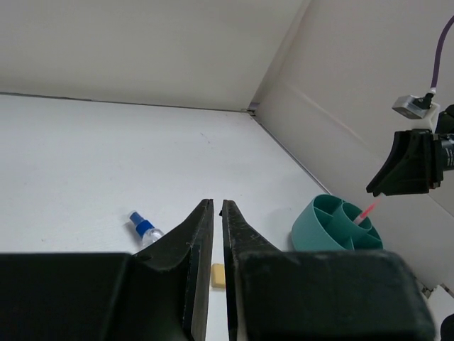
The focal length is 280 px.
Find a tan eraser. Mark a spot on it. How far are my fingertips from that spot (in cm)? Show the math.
Where the fingertips would meet: pixel (218, 204), depth ≈ 14.9 cm
Tan eraser: pixel (218, 273), depth ≈ 40.5 cm
Ahead = object depth - fingertip depth = 40.5 - 14.9 = 25.6 cm
Right of the fingertips ≈ -1.0 cm
Down from the fingertips ≈ 12.7 cm
Total distance = √(ahead² + right² + down²) = √(25.6² + (-1.0)² + 12.7²) = 28.6 cm
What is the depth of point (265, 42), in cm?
79.1
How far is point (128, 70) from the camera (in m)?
0.624
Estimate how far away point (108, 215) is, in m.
0.411
